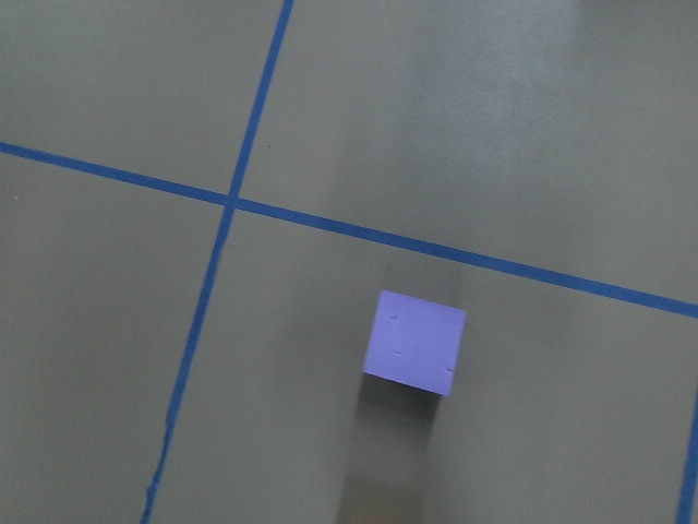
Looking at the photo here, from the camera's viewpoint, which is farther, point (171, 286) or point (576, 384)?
point (171, 286)

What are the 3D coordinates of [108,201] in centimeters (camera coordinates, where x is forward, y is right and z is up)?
(46.9, -22.4, 5.5)

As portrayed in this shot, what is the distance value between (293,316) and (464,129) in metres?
0.216

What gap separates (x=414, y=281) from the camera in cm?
42.0

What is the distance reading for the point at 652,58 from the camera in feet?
1.369

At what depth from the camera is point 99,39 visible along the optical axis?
0.494 meters

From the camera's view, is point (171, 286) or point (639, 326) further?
point (171, 286)

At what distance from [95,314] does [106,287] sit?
26mm

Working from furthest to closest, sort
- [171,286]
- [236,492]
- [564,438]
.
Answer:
[171,286] → [236,492] → [564,438]

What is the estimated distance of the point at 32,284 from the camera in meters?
0.468

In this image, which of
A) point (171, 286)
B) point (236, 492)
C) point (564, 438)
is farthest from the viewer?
point (171, 286)

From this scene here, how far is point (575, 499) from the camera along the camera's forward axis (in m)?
0.380

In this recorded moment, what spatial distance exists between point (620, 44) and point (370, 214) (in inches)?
10.01

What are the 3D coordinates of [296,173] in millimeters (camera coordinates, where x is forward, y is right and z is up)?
(448, -47, 77)

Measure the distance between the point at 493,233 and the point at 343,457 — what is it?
22.1 centimetres

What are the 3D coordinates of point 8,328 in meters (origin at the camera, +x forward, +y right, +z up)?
(0.466, -0.317, -0.063)

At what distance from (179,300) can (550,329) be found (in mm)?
314

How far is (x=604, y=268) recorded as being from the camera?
40.0 centimetres

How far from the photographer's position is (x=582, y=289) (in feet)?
1.312

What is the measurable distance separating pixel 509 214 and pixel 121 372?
0.362m

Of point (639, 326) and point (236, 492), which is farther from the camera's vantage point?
point (236, 492)

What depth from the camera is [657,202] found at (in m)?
0.401

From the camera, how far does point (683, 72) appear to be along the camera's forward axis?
0.412 m
